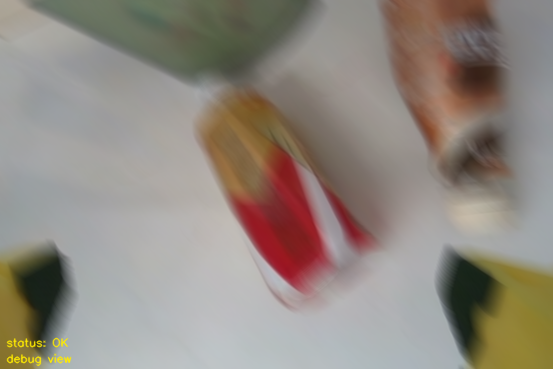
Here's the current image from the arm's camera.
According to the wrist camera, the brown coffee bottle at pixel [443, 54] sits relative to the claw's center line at 1.5 cm up.
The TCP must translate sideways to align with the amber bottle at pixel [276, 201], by 1.3 cm right.
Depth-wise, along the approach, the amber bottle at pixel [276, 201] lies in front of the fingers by 11.8 cm.
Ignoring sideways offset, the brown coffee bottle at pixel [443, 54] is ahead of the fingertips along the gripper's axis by 14.2 cm.
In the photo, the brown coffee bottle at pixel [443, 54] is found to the right of the gripper.
